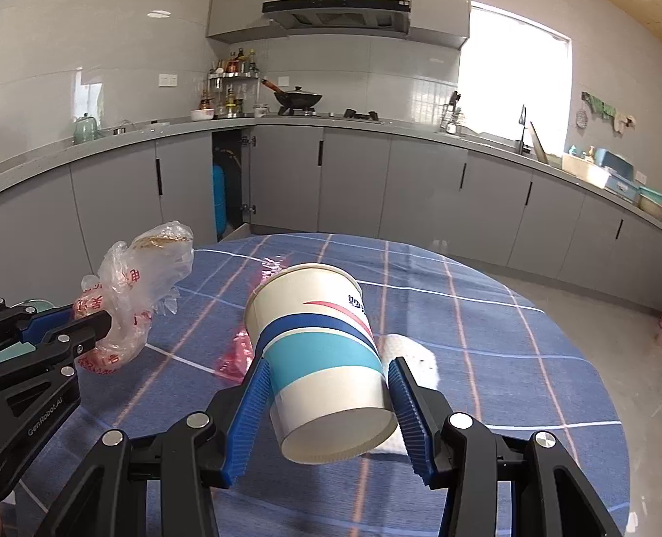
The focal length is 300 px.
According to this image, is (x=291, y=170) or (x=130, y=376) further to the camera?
(x=291, y=170)

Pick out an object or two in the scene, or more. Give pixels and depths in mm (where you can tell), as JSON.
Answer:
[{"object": "white crumpled tissue", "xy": [411, 359]}, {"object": "paper cup", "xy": [322, 354], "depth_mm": 114}, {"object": "blue plaid cloth", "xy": [496, 336], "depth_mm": 294}]

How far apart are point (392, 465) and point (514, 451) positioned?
135mm

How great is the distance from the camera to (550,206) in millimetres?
1459

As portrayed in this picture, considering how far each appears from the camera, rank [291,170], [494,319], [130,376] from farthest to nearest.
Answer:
1. [291,170]
2. [494,319]
3. [130,376]

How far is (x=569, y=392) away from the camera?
212 millimetres

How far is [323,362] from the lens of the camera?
11.1 cm

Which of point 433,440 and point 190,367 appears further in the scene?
point 190,367

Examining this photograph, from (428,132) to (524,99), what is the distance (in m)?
1.10

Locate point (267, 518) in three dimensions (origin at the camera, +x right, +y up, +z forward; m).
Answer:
(-0.038, -0.147, 0.129)

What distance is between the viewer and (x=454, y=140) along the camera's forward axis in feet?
4.77

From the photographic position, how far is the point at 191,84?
5.490ft

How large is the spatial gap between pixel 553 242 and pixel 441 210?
32.08 inches

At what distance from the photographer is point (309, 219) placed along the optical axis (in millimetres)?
1877

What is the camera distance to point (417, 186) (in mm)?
1631

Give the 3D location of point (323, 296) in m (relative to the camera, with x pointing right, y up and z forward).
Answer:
(-0.003, -0.013, 0.144)

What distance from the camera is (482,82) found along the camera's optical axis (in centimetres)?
169.3

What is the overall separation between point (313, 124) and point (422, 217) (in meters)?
0.83
